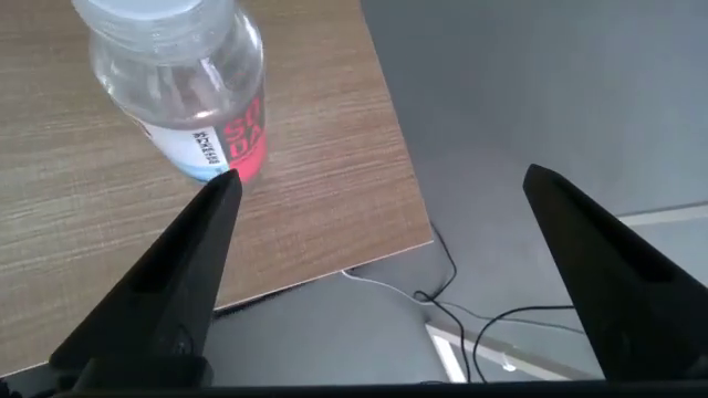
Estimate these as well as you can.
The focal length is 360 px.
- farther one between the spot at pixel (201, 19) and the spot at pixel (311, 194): The spot at pixel (311, 194)
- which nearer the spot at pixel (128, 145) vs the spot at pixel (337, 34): The spot at pixel (128, 145)
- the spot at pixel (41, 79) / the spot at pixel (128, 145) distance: 0.081 m
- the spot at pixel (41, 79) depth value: 0.268 m
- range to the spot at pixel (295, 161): 0.298 m
